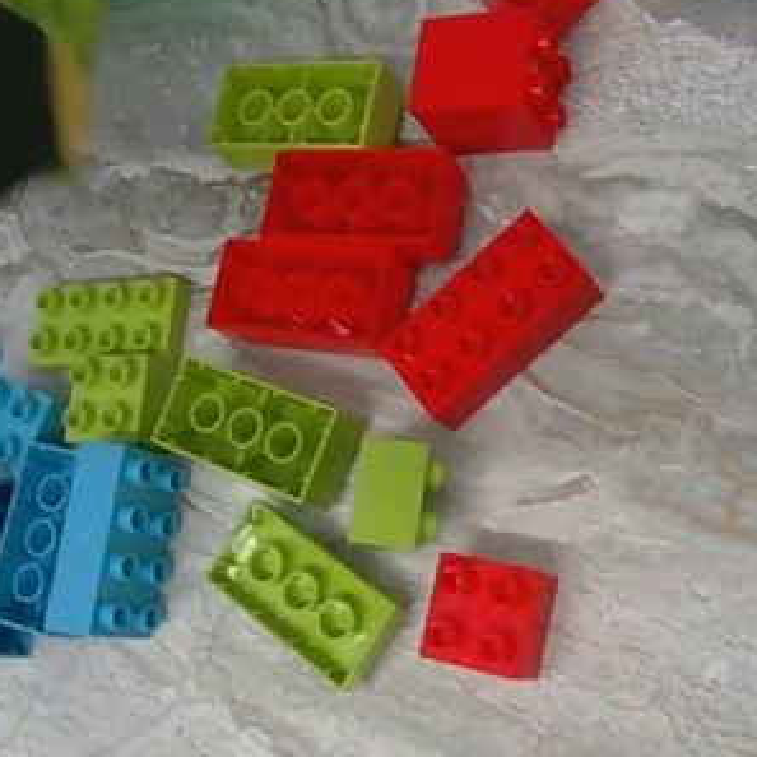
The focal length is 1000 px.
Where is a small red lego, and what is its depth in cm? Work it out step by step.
Location: (490, 70)
Opposite edges: (414, 80), (569, 80)
Span in the image = 569 - 414 = 155 px
Real span ≈ 5.0 cm
Depth = focal length * real span / span in the image = 1000 * 5.0 / 155 = 32.3 cm
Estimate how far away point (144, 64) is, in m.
0.398
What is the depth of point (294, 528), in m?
0.319
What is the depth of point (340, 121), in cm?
33.1
